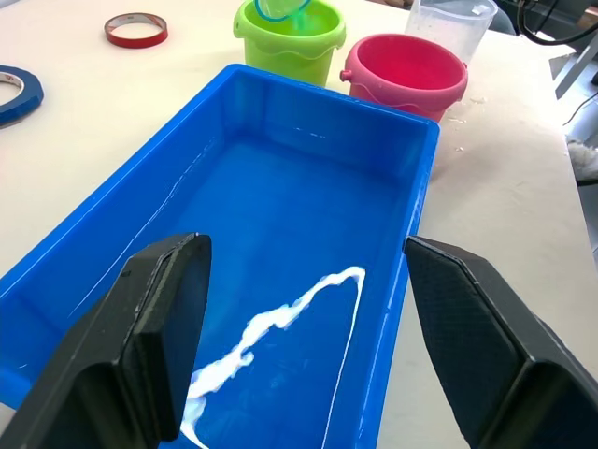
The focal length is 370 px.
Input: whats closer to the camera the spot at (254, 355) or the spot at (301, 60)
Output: The spot at (254, 355)
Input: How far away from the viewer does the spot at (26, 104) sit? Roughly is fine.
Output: Around 14 inches
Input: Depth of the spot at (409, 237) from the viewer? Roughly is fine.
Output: Around 4 inches
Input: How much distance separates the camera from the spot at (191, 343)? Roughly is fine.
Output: Around 3 inches
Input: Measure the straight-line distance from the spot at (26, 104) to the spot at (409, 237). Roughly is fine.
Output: Around 16 inches
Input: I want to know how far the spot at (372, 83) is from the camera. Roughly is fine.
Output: Around 12 inches
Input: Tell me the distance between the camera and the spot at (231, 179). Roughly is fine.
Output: Around 12 inches
